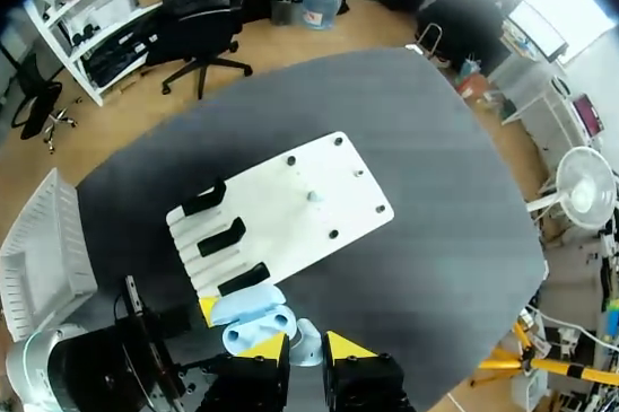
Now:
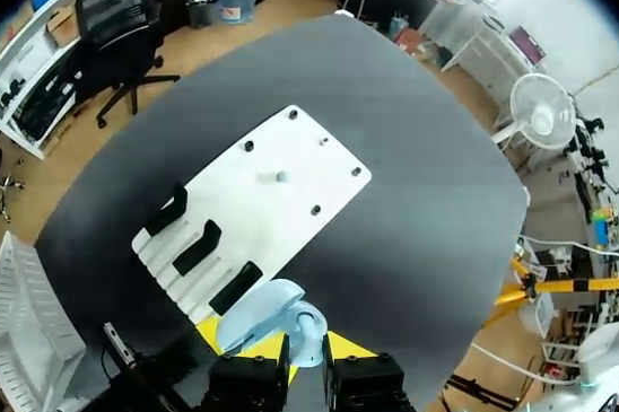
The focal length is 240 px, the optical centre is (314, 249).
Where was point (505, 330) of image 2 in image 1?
[492, 395]
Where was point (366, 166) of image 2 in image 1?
[391, 206]
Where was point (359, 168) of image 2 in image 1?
[384, 207]
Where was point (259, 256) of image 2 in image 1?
[272, 260]
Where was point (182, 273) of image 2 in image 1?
[203, 254]
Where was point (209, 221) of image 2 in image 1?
[238, 218]
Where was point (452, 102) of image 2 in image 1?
[495, 161]
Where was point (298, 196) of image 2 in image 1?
[321, 218]
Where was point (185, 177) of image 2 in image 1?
[228, 173]
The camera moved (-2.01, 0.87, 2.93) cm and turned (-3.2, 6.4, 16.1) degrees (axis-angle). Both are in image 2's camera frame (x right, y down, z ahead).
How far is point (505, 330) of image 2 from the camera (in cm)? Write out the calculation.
Match in image 1: (492, 395)
Lens distortion: too large to triangulate
Depth ≈ 122.8 cm
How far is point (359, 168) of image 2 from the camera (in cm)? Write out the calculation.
Match in image 1: (384, 207)
Lens distortion: small
Corrected for the turn = (384, 207) rotated by (3.2, -6.4, -16.1) degrees = (341, 180)
Shift in x = 341 - 359 = -18 px
Pixels from centre = 341 - 314 = 27 px
Depth = (focal length × move right - pixels from centre × move ahead) / shift = (240 × (-2.01) - 27 × 2.93) / (-18) = (-482.4 - 79.11) / (-18) = -561.51 / (-18) = 31.2 cm
